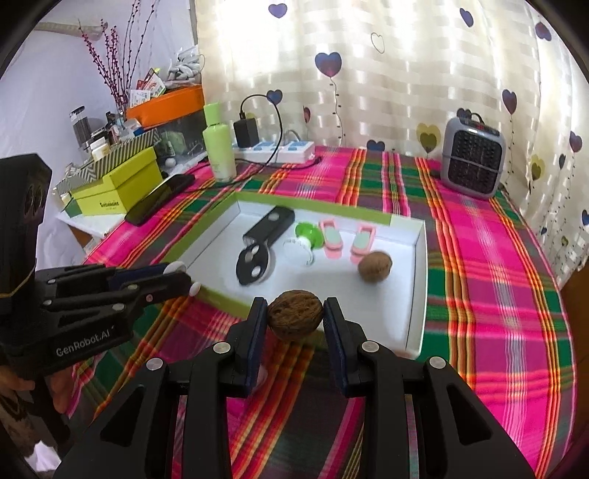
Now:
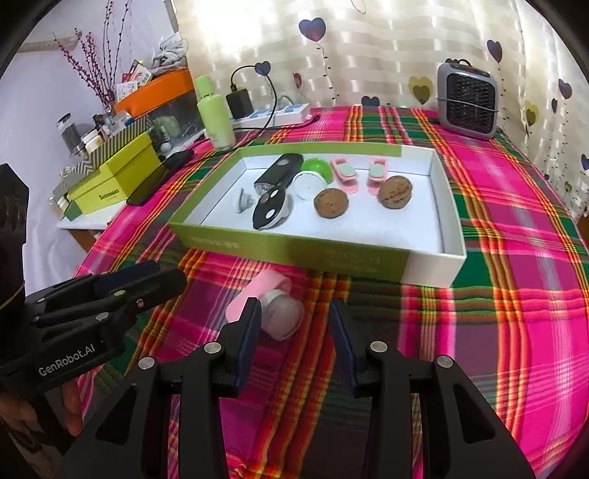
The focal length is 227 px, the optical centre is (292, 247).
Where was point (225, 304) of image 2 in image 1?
hidden
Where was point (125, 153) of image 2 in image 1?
[129, 167]
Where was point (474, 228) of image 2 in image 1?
[447, 309]
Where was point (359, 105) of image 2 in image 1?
[364, 148]
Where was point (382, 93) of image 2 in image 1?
[389, 137]
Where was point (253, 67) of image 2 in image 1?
[264, 96]
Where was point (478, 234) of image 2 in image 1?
[448, 315]
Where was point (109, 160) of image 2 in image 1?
[113, 172]
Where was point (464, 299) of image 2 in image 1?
hidden
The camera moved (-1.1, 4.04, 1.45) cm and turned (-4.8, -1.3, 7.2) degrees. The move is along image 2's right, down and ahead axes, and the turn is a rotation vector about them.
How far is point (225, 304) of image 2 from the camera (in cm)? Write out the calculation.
Same point in image 1: hidden, so can't triangulate
Depth ≈ 16.2 cm
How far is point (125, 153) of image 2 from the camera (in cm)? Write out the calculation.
Same point in image 1: (129, 167)
Lens distortion: too large to triangulate
Depth ≈ 34.9 cm
